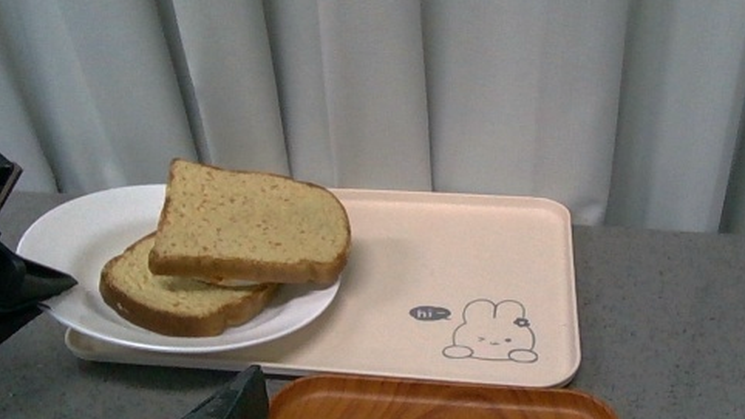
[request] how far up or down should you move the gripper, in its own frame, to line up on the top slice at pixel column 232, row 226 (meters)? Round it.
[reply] Down by 0.15 meters
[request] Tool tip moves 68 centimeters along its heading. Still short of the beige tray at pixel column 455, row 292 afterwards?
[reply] No
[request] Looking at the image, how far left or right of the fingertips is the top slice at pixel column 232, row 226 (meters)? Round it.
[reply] Left by 0.18 meters
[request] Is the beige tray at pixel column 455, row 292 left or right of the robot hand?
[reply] Left
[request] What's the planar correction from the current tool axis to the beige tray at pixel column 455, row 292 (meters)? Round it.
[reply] Left by 0.01 meters / down by 0.23 meters
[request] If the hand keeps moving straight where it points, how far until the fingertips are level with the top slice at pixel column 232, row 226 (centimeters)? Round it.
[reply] 33 centimeters
